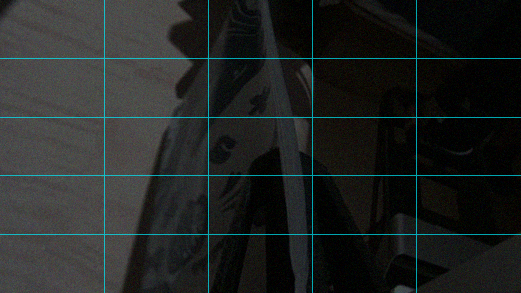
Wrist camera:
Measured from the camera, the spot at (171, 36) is 32.9 cm away.
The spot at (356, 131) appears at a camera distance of 156.2 cm.
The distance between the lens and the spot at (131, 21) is 32.2 cm.
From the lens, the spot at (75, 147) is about 24.8 cm away.
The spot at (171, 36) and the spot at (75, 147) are 11.5 cm apart.
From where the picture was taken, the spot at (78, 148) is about 24.9 cm away.
